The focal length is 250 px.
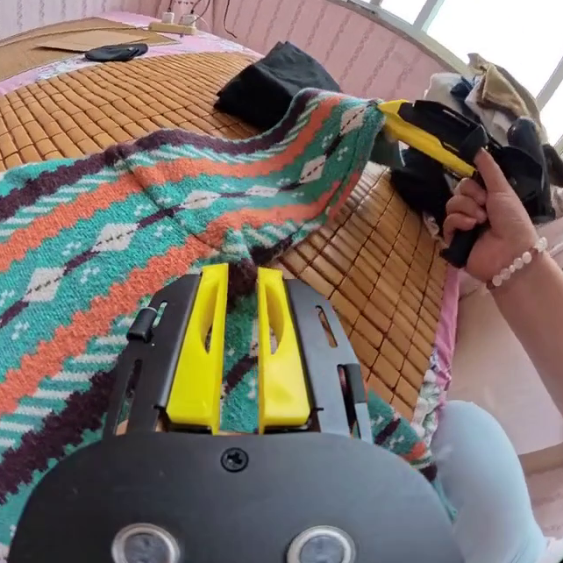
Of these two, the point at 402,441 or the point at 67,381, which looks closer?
the point at 67,381

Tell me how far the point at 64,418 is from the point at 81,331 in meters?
0.06

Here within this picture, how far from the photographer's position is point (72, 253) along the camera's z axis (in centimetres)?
15.0

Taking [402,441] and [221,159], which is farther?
[221,159]

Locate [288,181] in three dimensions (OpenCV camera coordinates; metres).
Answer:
(0.011, -0.127, 0.301)

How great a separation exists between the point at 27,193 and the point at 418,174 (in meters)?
0.60

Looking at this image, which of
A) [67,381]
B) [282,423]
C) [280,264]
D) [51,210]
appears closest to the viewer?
[282,423]

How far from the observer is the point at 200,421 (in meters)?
0.06

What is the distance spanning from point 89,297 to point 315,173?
0.29 m

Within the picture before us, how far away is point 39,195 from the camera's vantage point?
15.1 cm

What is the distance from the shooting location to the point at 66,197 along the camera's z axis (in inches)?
6.47

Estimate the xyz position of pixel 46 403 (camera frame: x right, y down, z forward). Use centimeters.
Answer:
(-14.7, 8.4, 10.1)

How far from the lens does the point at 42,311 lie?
0.404 ft

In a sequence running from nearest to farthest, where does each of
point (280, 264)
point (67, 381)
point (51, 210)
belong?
point (67, 381), point (51, 210), point (280, 264)

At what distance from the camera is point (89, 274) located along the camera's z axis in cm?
15.1

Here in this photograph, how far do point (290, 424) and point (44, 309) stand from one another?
0.18 m

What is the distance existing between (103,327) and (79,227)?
3.69 inches

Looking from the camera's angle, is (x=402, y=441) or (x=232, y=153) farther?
(x=232, y=153)

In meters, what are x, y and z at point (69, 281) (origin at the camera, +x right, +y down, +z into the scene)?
(-0.157, 0.003, 0.141)

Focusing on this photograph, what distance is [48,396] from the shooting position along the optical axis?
4.10 inches

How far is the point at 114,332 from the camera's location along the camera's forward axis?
0.474ft

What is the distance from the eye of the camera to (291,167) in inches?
12.06

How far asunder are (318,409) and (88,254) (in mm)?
195
